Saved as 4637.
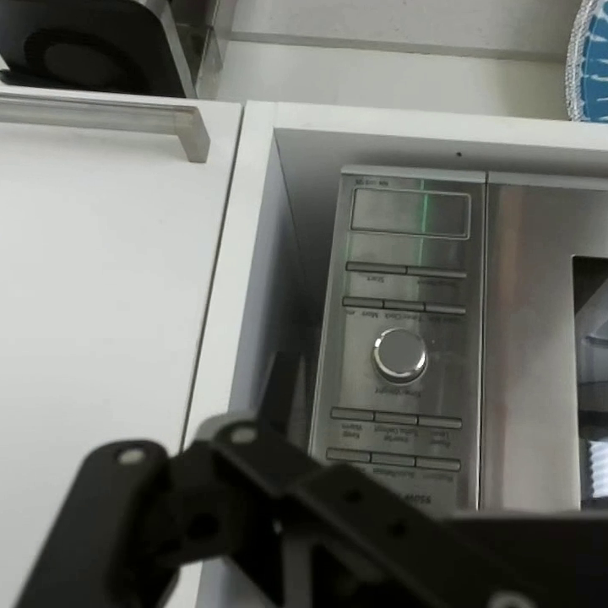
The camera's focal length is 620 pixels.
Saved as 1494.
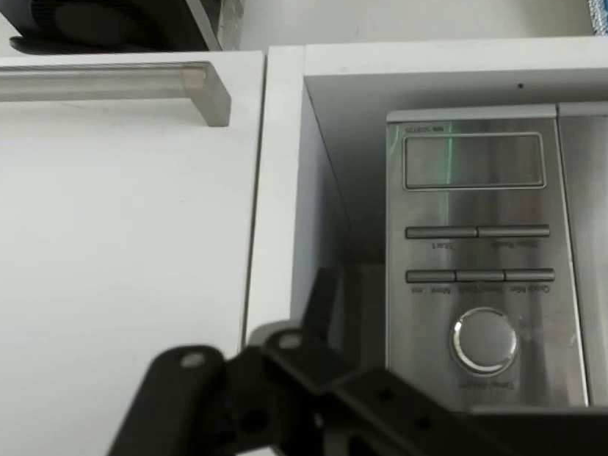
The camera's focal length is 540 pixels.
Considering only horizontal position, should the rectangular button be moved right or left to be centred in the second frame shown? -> left
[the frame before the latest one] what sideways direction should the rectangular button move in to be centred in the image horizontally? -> left
